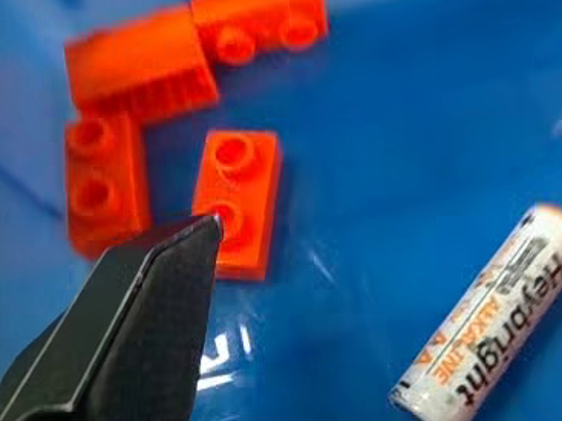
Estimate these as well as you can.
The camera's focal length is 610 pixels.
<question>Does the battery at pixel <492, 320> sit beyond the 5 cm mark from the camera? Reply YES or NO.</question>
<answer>YES</answer>
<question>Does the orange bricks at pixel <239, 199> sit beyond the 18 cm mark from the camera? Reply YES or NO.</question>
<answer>NO</answer>
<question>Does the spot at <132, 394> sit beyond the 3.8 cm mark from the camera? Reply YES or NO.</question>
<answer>YES</answer>
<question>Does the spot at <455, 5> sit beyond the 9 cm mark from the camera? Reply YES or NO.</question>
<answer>YES</answer>
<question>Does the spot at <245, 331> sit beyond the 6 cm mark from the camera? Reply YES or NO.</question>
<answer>YES</answer>
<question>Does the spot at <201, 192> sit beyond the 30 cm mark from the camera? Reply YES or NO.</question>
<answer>NO</answer>
